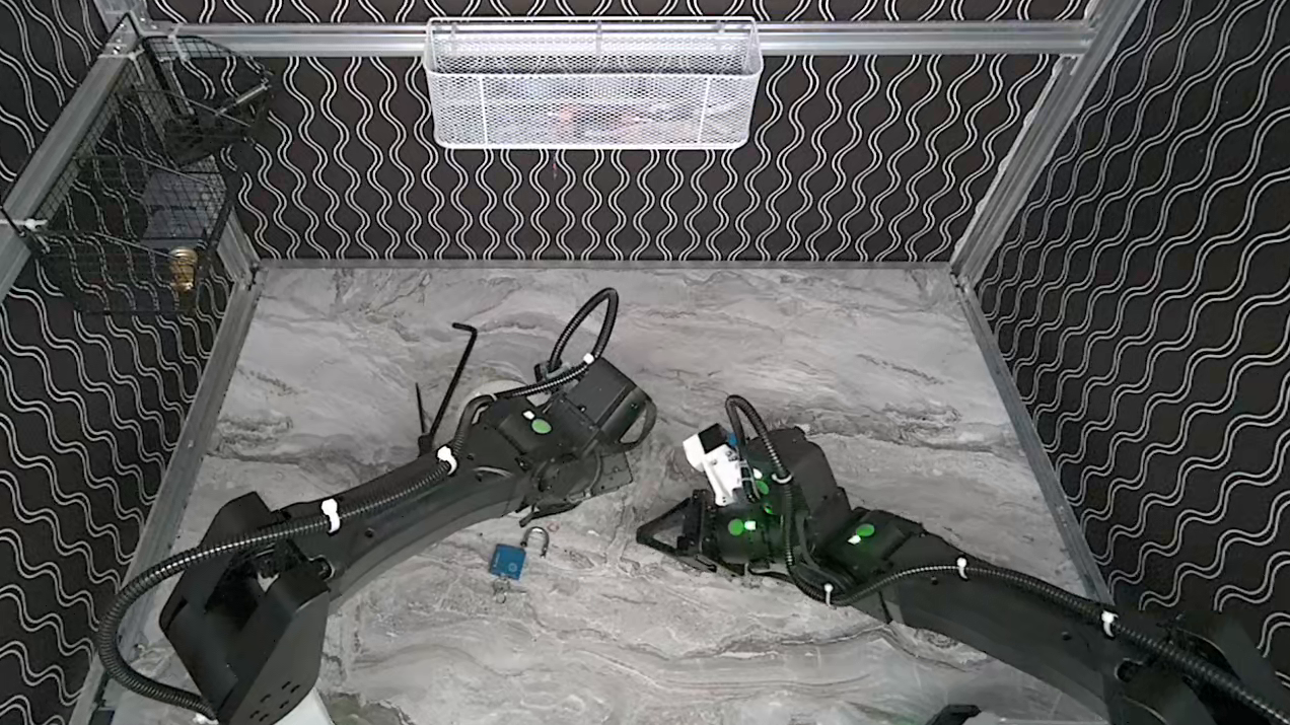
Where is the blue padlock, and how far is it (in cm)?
(506, 560), 91.2 cm
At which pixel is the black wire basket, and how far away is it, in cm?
(144, 201), 92.4 cm
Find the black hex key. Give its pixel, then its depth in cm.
(461, 363), 109.5 cm
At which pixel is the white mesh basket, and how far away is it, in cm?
(501, 93), 104.6 cm
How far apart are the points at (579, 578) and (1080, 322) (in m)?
0.720
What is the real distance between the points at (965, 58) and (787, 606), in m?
0.731
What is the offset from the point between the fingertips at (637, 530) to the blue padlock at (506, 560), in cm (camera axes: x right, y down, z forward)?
-14.8, 6.0, 10.1
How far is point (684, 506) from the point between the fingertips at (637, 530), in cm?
7.2
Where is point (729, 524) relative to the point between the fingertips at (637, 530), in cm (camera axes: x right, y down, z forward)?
8.0, -2.7, -8.7
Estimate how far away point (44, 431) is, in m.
0.795
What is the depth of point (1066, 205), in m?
1.012
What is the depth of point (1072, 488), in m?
0.998
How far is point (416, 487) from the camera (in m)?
0.520
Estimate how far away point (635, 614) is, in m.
0.875
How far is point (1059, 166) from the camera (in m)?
1.041
